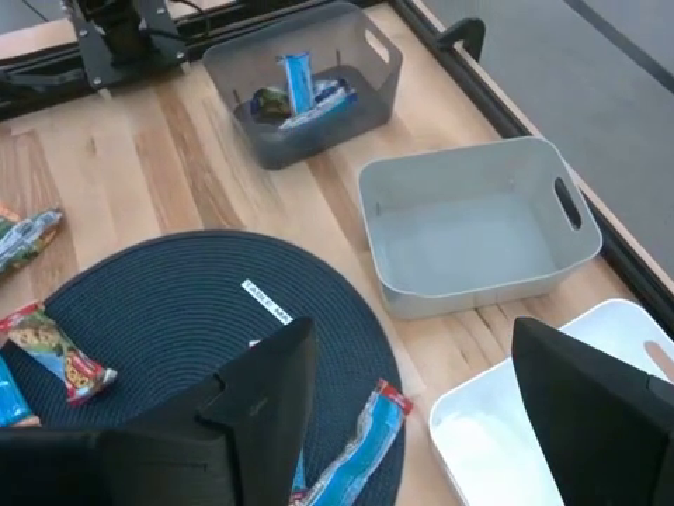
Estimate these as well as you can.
range offset the point at (x=607, y=189) behind the point at (x=566, y=361): 1.45 m
range offset the point at (x=641, y=219) behind the point at (x=657, y=361): 1.11 m
range offset the point at (x=527, y=30) behind the point at (x=632, y=277): 1.55 m
the point at (x=660, y=69) camera distance: 1.80 m
